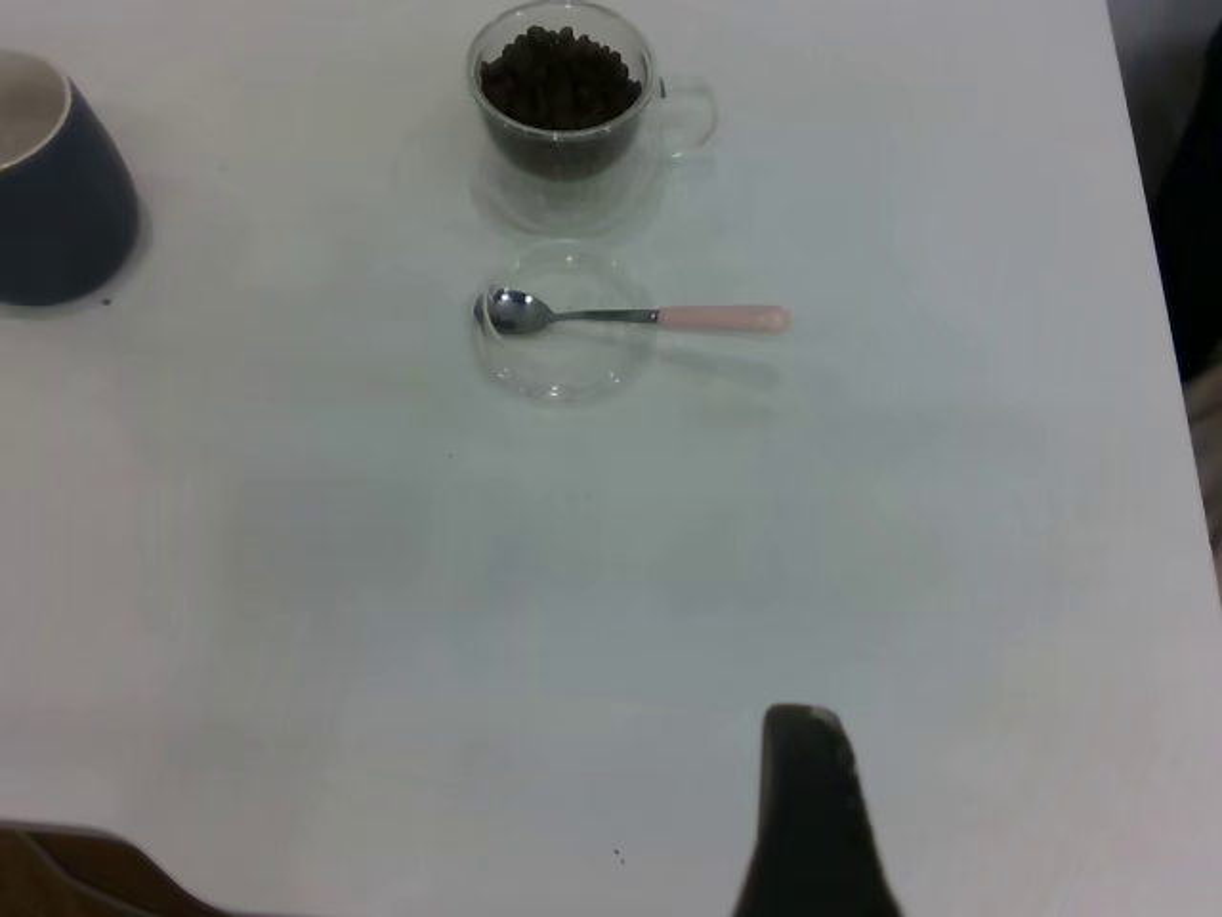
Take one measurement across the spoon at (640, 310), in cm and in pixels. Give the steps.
True size ≈ 14.9 cm
Edges: (476, 310), (787, 310)
Size in the image = 787 − 476 = 311 px
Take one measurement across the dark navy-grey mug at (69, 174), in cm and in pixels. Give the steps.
True size ≈ 10.2 cm
Edges: (69, 81), (69, 298)
Size in the image = 298 − 81 = 217 px
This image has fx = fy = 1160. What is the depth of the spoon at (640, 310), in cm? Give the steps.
Distance = focal length × true size / size in the image = 1160 × 14.9 / 311 = 55.6 cm
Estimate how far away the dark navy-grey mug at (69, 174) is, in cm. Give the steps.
Distance = focal length × true size / size in the image = 1160 × 10.2 / 217 = 54.5 cm
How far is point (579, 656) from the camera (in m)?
0.48
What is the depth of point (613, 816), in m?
0.45
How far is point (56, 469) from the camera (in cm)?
51.0
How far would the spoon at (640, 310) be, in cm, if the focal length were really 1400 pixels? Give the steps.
Distance = focal length × true size / size in the image = 1400 × 14.9 / 311 = 67.1 cm
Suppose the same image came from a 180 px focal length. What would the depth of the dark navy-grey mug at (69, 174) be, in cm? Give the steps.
Distance = focal length × true size / size in the image = 180 × 10.2 / 217 = 8.5 cm
